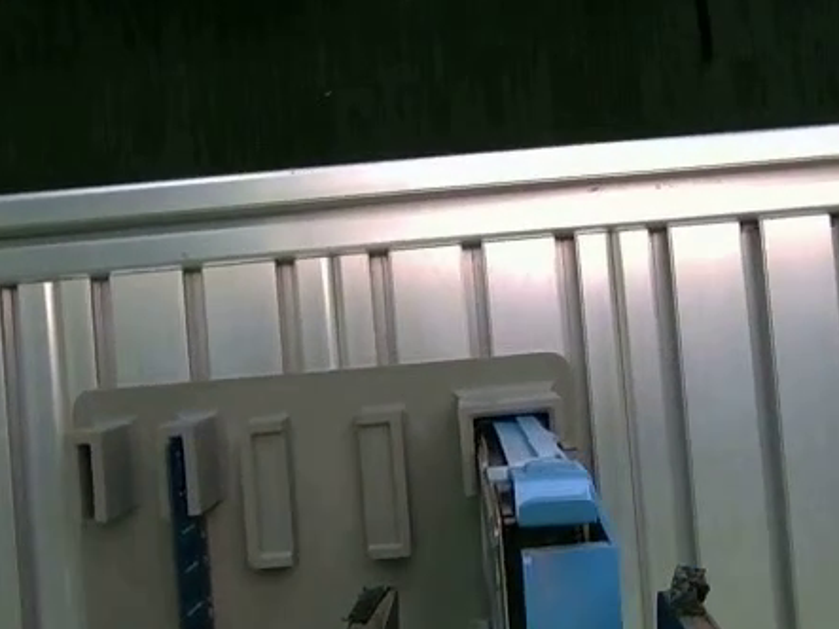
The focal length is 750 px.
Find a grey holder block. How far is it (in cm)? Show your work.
Pixel: (105, 444)
Endpoints: (99, 424), (116, 519)
Apparent size = sqrt((116 - 99)**2 + (519 - 424)**2) = 97 px
Physical size ~ 3.8 cm
Distance from the camera = focal length * physical size / apparent size = 750 * 3.8 / 97 = 29.4 cm
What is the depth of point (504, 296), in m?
0.317
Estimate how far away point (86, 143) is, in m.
1.109
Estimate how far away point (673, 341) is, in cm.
31.9
